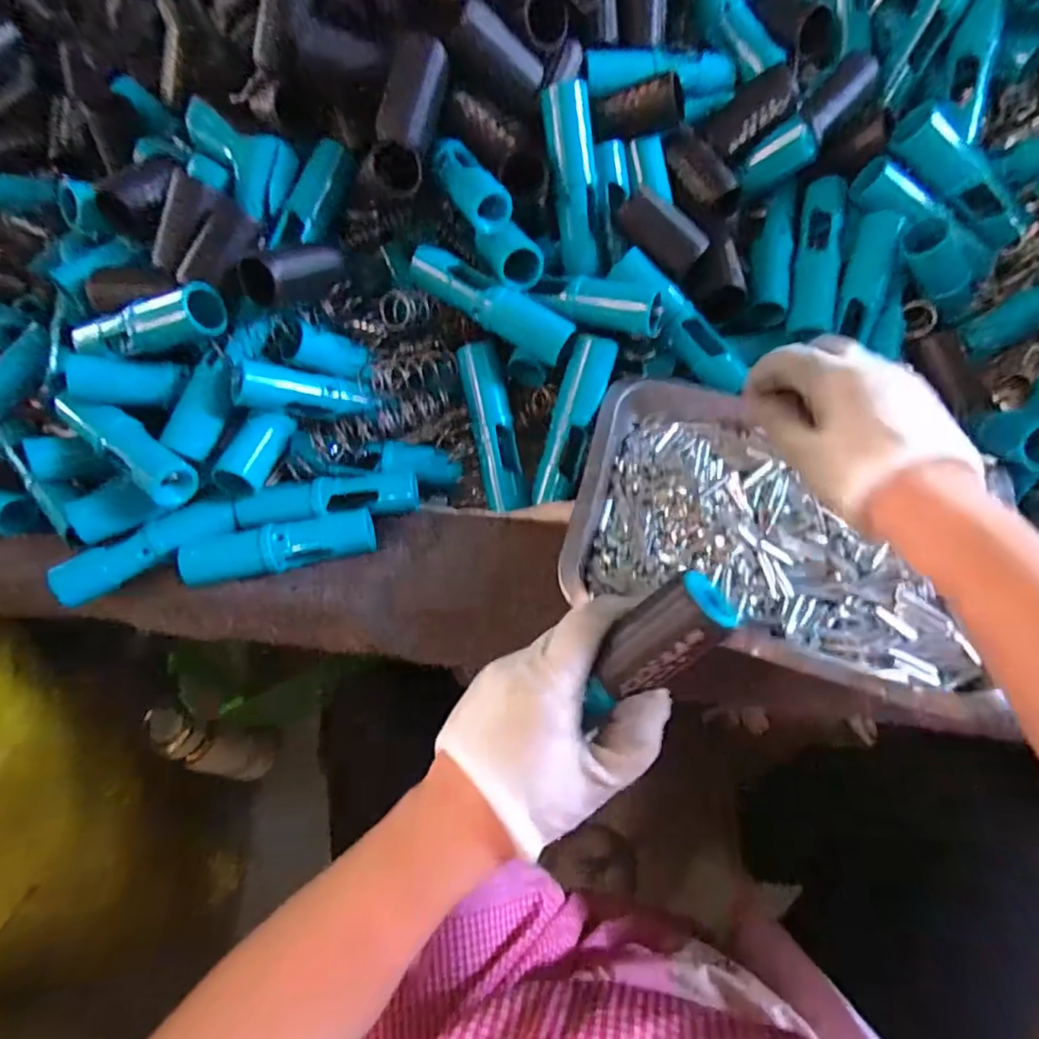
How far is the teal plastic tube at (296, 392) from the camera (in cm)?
39.0
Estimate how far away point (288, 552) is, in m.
0.369
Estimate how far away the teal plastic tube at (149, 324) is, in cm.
38.4
